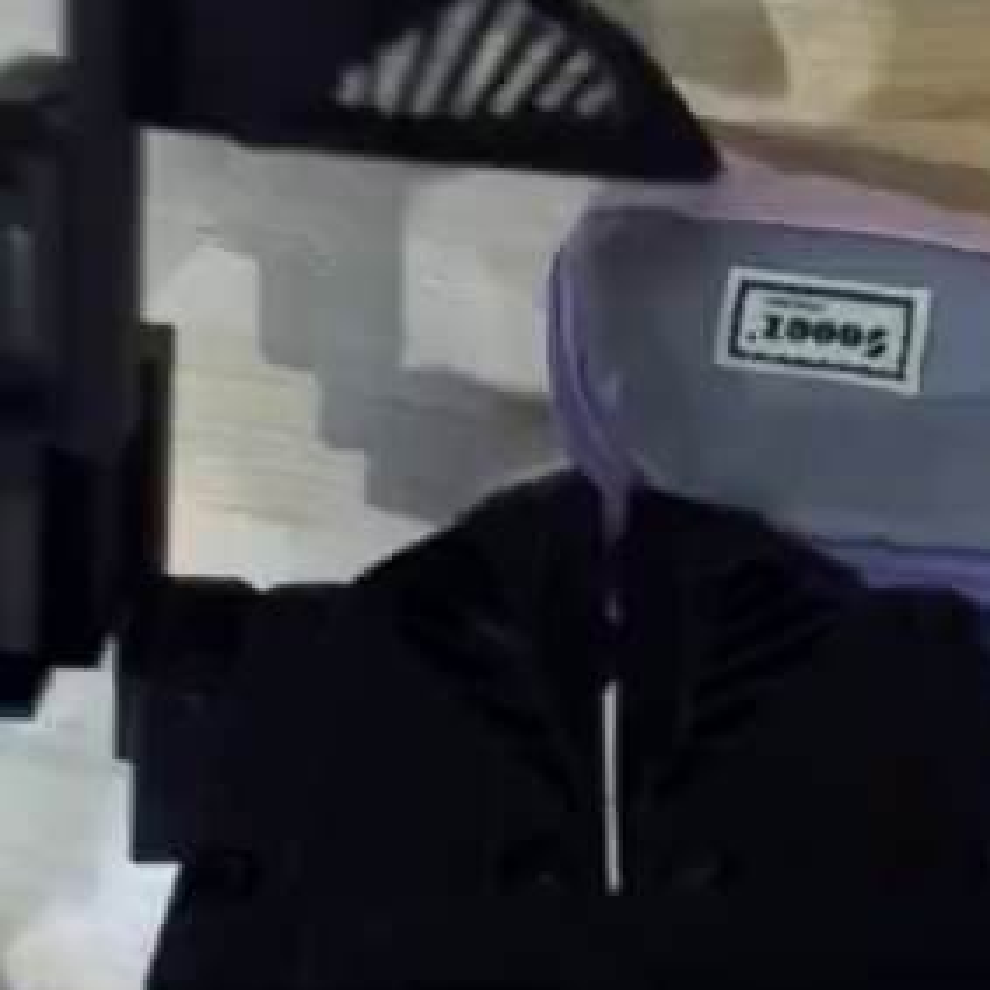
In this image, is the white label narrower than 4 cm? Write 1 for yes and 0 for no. 1
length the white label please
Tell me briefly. It's 3.8 cm long.
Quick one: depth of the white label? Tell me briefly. Around 24.4 cm.
